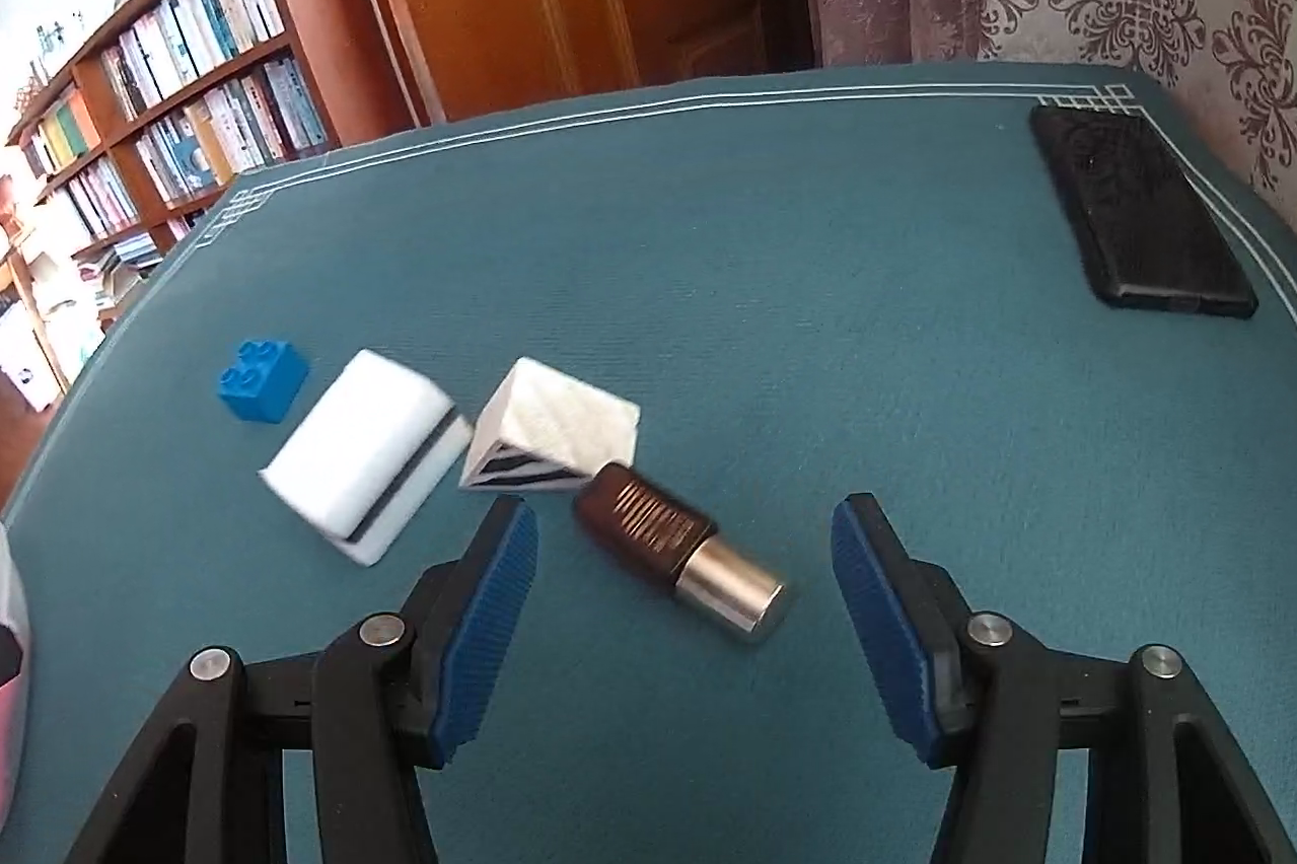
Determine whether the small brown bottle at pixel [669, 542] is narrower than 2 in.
Yep.
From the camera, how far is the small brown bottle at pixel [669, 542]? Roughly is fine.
6 in.
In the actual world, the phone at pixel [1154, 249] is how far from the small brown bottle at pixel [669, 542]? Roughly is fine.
8 in.
